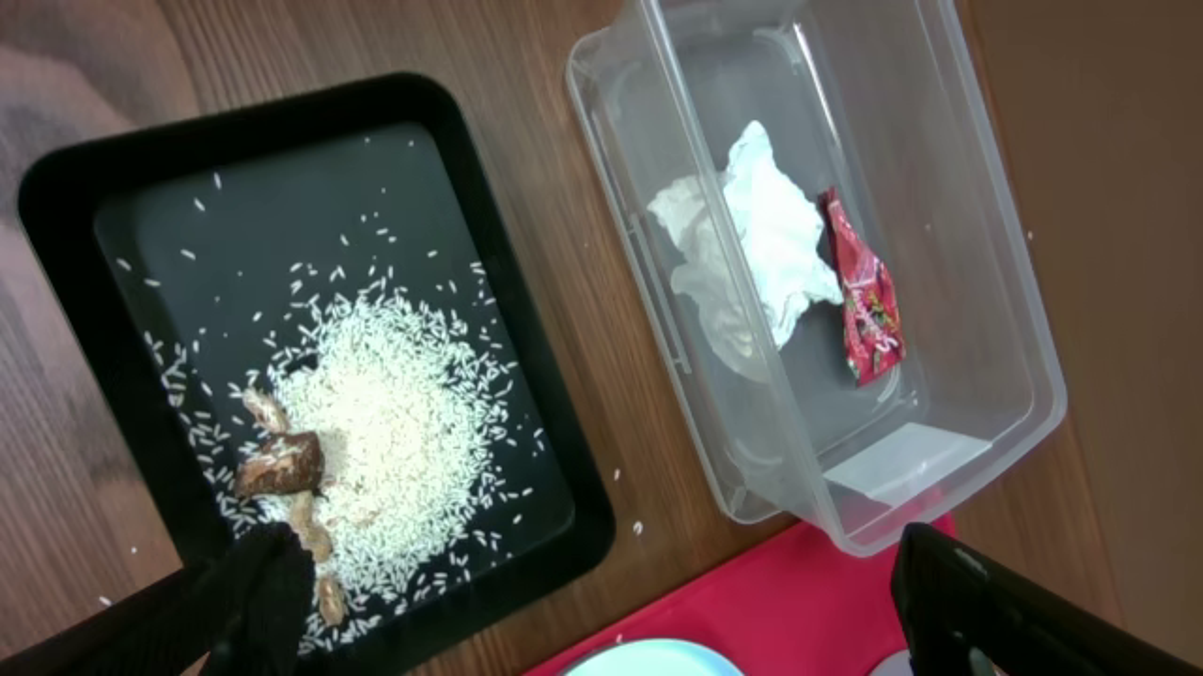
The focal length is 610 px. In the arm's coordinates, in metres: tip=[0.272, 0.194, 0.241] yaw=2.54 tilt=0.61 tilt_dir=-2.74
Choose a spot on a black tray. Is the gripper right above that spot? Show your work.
Black tray: pixel (328, 158)
Going straight down, the gripper lands at: (437, 419)
Error right in the picture ≈ -0.060 m
Error up in the picture ≈ 0.137 m
Picture right, in the arm's axes = (cos(yaw), sin(yaw)) = (cos(2.54), sin(2.54)) = (-0.824, 0.566)
Picture up, in the arm's axes = (-sin(yaw), cos(yaw)) = (-0.566, -0.824)
Move = error right × picture right + error up × picture up = -0.060 × (-0.824, 0.566) + 0.137 × (-0.566, -0.824) = (-0.028, -0.147) m
Target = tip + move = (0.272, 0.194) + (-0.028, -0.147) = (0.244, 0.047) m
Length of the move = √((-0.028)² + (-0.147)²) = 0.150 m
Lined up (within 0.02 m)? 0.150 ≥ 0.02, so no
